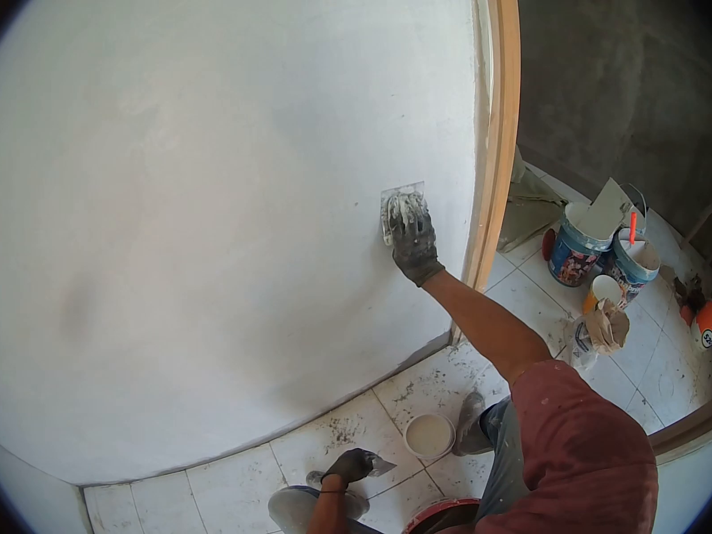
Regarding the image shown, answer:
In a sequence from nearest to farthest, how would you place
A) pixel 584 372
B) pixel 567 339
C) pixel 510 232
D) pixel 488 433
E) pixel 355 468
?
pixel 355 468 → pixel 488 433 → pixel 584 372 → pixel 567 339 → pixel 510 232

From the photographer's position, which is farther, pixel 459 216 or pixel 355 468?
pixel 459 216

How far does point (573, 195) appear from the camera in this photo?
67.66 inches

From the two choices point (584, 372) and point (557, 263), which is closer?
point (584, 372)

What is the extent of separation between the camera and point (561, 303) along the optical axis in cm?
110.2

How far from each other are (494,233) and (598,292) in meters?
0.789

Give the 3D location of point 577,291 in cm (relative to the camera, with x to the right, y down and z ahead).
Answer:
(121.1, 14.1, 113.0)

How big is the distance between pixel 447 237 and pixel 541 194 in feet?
5.227

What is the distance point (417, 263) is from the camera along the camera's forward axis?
1.670ft

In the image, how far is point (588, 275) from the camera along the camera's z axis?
1.062m

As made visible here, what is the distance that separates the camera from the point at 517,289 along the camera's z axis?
1.212 meters

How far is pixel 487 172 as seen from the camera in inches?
20.82

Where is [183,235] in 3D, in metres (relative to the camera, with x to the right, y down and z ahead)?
(-0.243, -0.044, 0.329)

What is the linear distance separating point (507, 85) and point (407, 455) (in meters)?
1.138

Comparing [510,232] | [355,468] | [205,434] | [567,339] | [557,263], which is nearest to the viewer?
[355,468]

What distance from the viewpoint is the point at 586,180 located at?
1.758 m

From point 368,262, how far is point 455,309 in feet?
0.658

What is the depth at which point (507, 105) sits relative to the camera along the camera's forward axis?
420 mm

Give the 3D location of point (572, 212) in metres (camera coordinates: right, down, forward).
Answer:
(1.103, -0.274, 1.054)

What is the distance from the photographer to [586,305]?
94.6 centimetres

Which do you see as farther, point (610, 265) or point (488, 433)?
point (610, 265)

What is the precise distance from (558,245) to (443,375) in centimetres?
87.3

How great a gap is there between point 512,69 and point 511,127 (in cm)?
13.3
